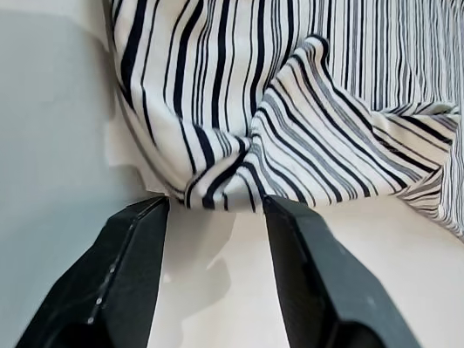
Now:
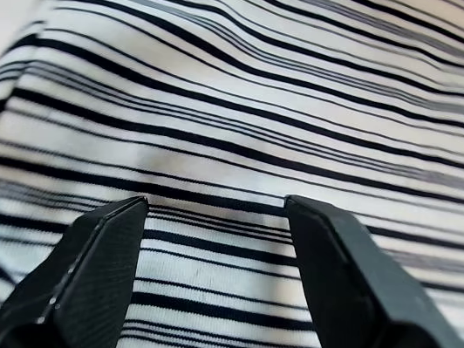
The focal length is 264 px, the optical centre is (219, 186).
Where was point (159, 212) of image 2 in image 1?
moved
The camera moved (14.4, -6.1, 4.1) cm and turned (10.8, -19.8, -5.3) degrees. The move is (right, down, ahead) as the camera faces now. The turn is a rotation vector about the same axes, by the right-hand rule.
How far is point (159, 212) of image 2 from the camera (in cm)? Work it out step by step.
Match in image 1: it moved, so can't triangulate
Depth ~ 10.4 cm
